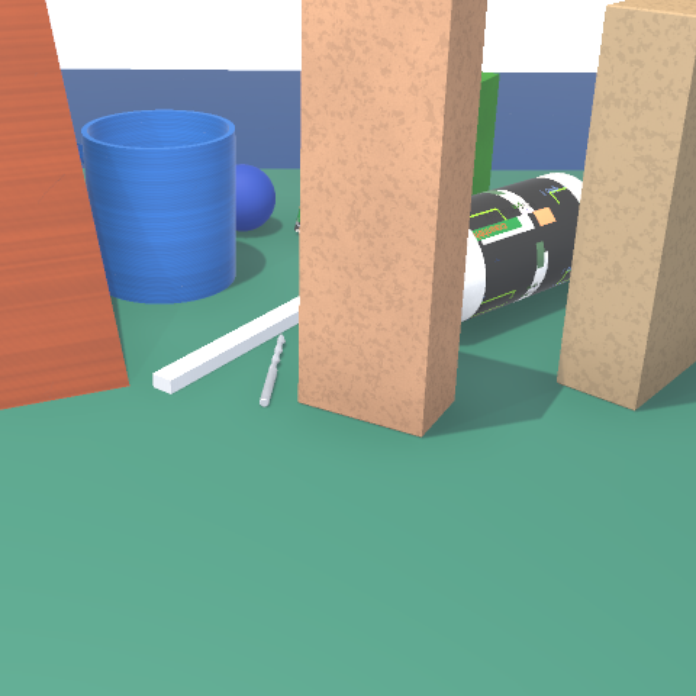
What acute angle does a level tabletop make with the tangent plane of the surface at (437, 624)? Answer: roughly 0 deg
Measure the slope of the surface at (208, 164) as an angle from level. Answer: roughly 90 deg
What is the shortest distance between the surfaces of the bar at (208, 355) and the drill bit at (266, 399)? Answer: roughly 6 mm
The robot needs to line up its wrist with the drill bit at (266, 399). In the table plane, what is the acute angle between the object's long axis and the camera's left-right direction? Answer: roughly 86 deg
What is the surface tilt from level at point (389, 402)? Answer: roughly 90 deg
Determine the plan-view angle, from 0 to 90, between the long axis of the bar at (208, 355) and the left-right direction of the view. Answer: roughly 56 deg
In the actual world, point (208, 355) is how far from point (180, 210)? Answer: roughly 93 mm
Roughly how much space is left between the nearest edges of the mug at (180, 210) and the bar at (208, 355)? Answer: roughly 48 mm
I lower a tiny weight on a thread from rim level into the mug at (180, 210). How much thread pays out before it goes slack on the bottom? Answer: roughly 83 mm
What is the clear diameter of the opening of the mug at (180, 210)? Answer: roughly 77 mm
